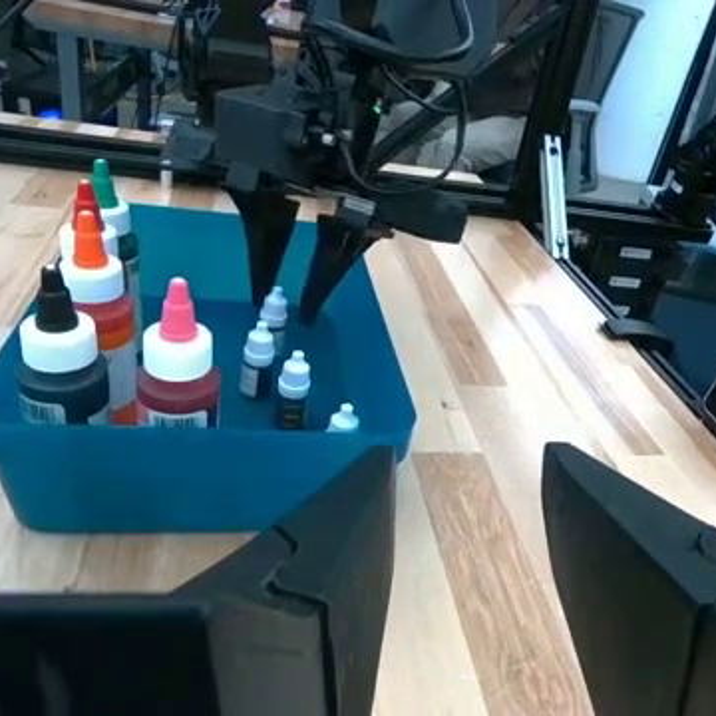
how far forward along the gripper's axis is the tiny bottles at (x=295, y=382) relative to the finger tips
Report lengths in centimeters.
24.1 centimeters from the fingertips.

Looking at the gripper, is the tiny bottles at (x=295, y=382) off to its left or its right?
It's left for the tiny bottles at (x=295, y=382).

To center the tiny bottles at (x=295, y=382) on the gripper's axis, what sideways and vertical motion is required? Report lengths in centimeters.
The gripper should go 7.9 centimeters to the left and 7.8 centimeters down.

